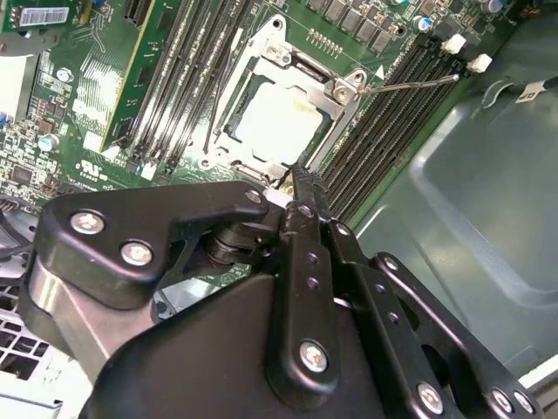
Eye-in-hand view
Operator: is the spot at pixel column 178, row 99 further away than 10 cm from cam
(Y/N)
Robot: Y
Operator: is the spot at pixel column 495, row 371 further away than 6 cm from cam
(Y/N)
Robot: Y
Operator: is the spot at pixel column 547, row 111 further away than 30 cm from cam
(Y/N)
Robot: N
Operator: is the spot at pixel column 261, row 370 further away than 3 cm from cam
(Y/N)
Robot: Y
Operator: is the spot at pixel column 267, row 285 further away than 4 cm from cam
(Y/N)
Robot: Y
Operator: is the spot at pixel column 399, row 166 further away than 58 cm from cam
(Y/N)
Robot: N
